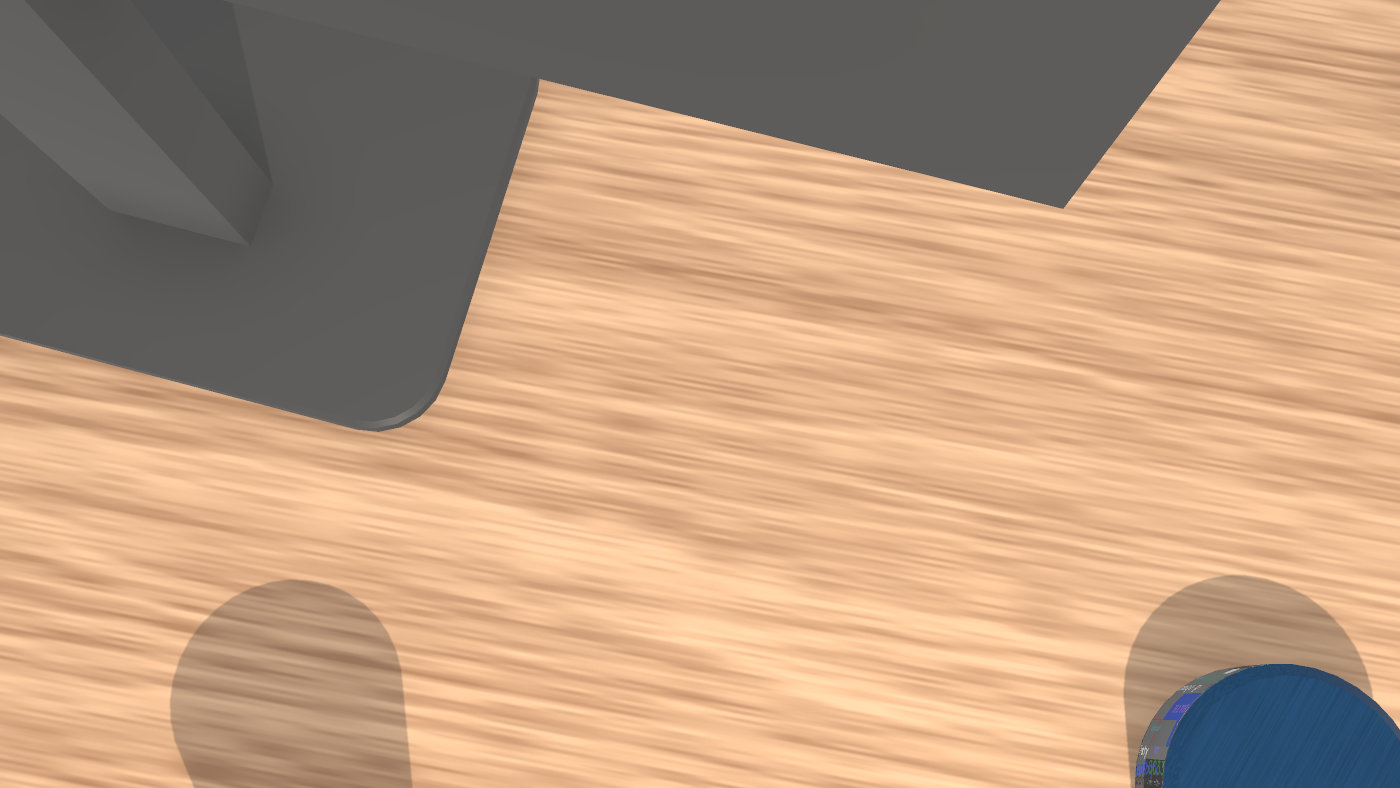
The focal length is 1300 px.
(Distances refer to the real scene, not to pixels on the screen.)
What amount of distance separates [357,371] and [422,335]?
26 millimetres

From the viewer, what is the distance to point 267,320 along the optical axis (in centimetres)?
47.3

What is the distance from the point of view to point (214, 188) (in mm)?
439

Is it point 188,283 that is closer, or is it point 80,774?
point 80,774

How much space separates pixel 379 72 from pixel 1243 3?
342 mm

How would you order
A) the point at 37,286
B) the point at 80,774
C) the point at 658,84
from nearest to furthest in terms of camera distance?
the point at 658,84 → the point at 80,774 → the point at 37,286

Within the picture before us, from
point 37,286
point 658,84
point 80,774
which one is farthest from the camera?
point 37,286

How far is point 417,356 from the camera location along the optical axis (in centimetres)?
47.1

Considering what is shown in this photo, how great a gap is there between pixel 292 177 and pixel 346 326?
63mm

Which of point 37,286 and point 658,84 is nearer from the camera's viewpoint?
point 658,84

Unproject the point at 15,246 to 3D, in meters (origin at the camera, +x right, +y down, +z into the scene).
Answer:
(-0.252, -0.054, 0.479)

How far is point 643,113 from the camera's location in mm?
506

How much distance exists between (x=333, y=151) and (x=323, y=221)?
28mm

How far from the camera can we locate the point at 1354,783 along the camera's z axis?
416mm

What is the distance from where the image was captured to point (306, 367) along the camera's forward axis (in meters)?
0.469

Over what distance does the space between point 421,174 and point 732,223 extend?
4.65 inches

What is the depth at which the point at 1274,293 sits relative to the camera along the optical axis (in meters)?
0.492

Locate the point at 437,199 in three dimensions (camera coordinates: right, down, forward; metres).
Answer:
(-0.098, -0.072, 0.485)

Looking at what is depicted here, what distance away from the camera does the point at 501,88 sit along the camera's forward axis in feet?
1.629

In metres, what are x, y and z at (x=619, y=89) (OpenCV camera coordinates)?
(-0.021, -0.079, 0.338)

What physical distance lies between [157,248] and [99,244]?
0.070ft

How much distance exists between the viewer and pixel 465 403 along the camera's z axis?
477 millimetres
